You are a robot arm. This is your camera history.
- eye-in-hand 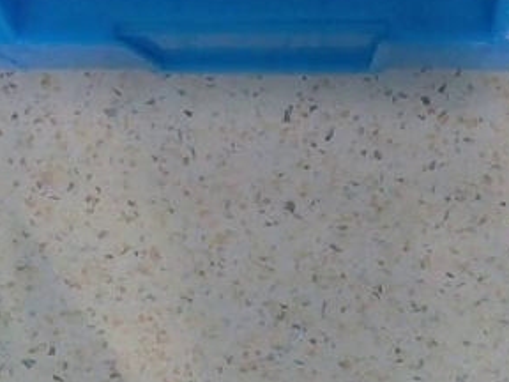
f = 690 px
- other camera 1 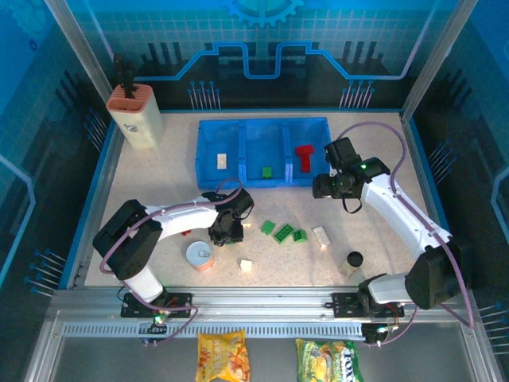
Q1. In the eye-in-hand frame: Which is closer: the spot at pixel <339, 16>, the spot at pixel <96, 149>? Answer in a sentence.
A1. When the spot at pixel <339, 16> and the spot at pixel <96, 149> are compared by distance to the camera, the closer is the spot at pixel <339, 16>.

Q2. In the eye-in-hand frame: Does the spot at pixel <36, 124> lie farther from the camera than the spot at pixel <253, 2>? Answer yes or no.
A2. yes

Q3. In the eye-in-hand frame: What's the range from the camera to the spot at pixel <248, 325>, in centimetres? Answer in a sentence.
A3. Looking through the camera, the spot at pixel <248, 325> is about 24.2 cm away.

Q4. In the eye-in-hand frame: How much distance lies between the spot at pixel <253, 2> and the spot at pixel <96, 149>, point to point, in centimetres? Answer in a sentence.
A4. The direct distance between the spot at pixel <253, 2> and the spot at pixel <96, 149> works out to 9.2 cm.

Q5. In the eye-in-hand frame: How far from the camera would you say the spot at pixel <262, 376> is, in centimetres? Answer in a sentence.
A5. The distance from the camera to the spot at pixel <262, 376> is 24.0 cm.

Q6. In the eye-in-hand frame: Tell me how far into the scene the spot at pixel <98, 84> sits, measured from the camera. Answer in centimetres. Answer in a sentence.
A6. Along the camera's viewing axis, the spot at pixel <98, 84> is 25.7 cm out.

